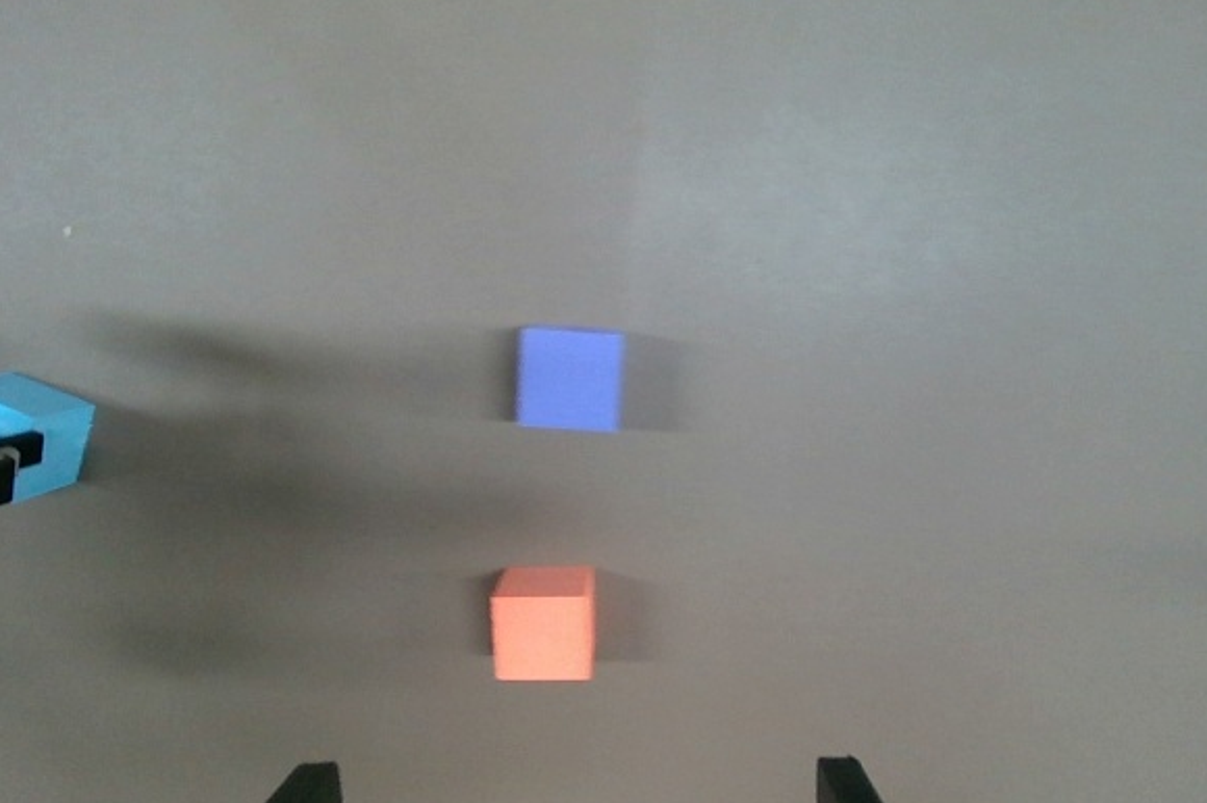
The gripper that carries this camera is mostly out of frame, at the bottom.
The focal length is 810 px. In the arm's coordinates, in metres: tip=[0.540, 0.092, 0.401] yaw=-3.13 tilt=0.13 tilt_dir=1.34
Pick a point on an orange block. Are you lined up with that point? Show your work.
Orange block: pixel (542, 606)
Spot straight below the gripper: (629, 427)
Offset right in the picture ≈ -0.057 m
Offset up in the picture ≈ -0.107 m
Picture right, in the arm's axes = (cos(yaw), sin(yaw)) = (cos(-3.13), sin(-3.13)) = (-1.000, -0.012)
Picture up, in the arm's axes = (-sin(yaw), cos(yaw)) = (0.012, -1.000)
Move = offset right · picture right + offset up · picture up = -0.057 · (-1.000, -0.012) + (-0.107) · (0.012, -1.000) = (0.056, 0.108) m
Target = tip + move = (0.540, 0.092) + (0.056, 0.108) = (0.596, 0.200) m
Distance to move = √(0.056² + 0.108²) = 0.122 m
Lined up (within 0.02 m)? 0.122 ≥ 0.02, so no
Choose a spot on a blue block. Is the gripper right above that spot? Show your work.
Blue block: pixel (571, 367)
Spot straight below the gripper: (629, 427)
Offset right in the picture ≈ -0.032 m
Offset up in the picture ≈ 0.048 m
Picture right, in the arm's axes = (cos(yaw), sin(yaw)) = (cos(-3.13), sin(-3.13)) = (-1.000, -0.012)
Picture up, in the arm's axes = (-sin(yaw), cos(yaw)) = (0.012, -1.000)
Move = offset right · picture right + offset up · picture up = -0.032 · (-1.000, -0.012) + 0.048 · (0.012, -1.000) = (0.033, -0.048) m
Target = tip + move = (0.540, 0.092) + (0.033, -0.048) = (0.573, 0.044) m
Distance to move = √(0.033² + (-0.048)²) = 0.058 m
Lined up (within 0.02 m)? 0.058 ≥ 0.02, so no
